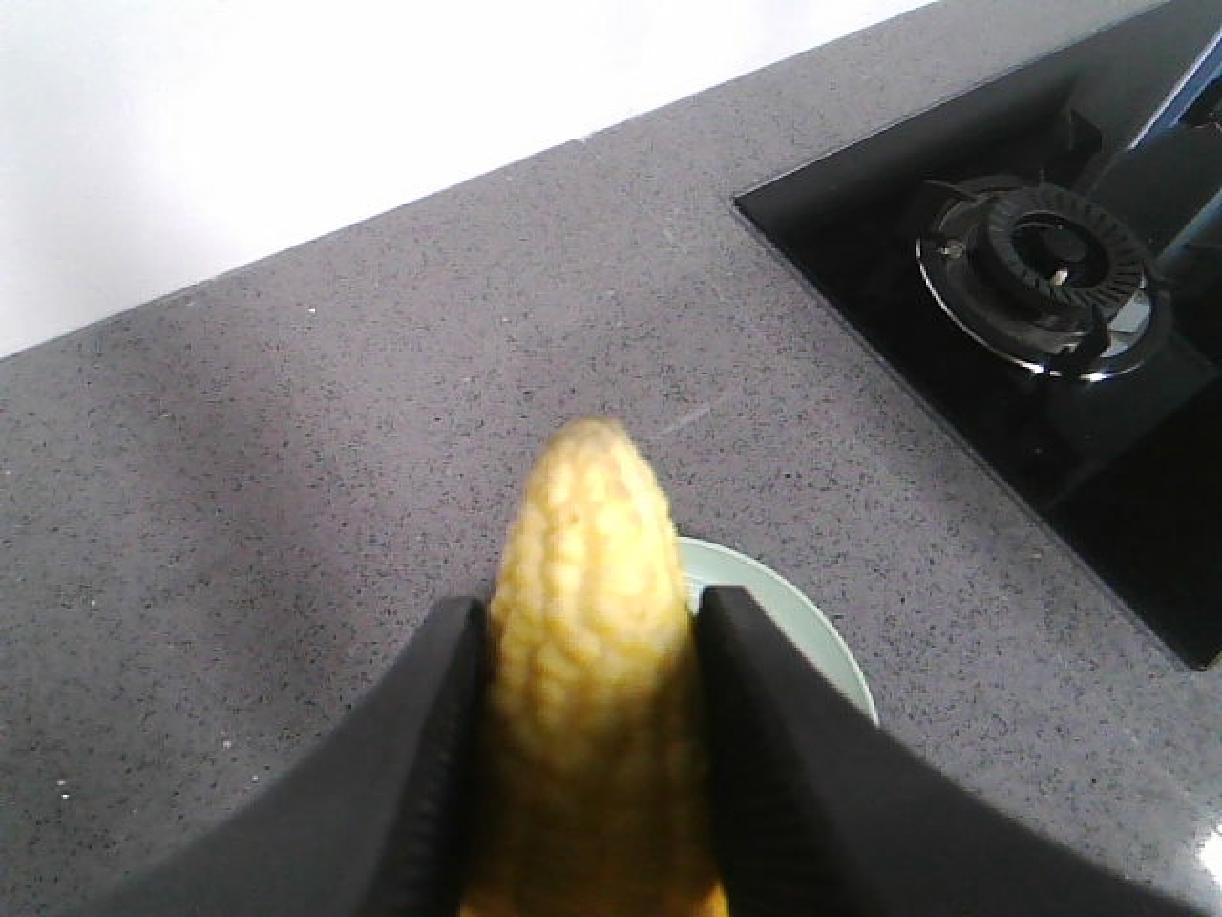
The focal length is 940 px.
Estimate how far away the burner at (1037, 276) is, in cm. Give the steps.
Physical size ~ 17.7 cm
Opposite edges: (917, 255), (1169, 301)
Apparent size = sqrt((1169 - 917)**2 + (301 - 255)**2) = 256 px
Distance from the camera = focal length * physical size / apparent size = 940 * 17.7 / 256 = 65.0 cm
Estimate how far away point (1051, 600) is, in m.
0.534
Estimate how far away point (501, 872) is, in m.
0.104
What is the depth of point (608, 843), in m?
0.102
